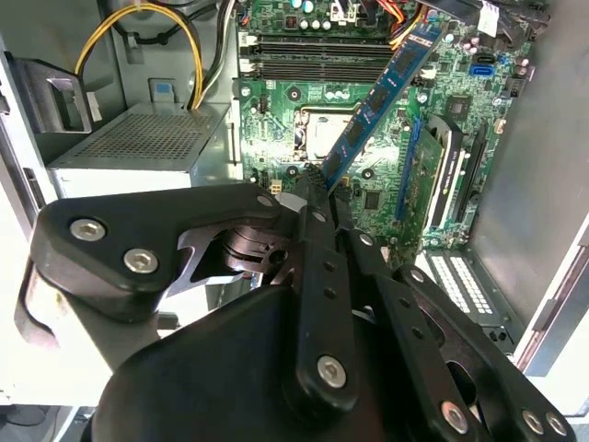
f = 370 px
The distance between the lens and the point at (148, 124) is twenty-eight centimetres.
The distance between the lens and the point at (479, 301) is thirty-four centimetres.
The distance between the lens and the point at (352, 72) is thirty-one centimetres.
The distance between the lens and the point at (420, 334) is nine centimetres.
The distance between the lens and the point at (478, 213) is thirty-eight centimetres.
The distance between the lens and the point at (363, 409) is seven centimetres.
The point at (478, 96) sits thirty-two centimetres from the camera.
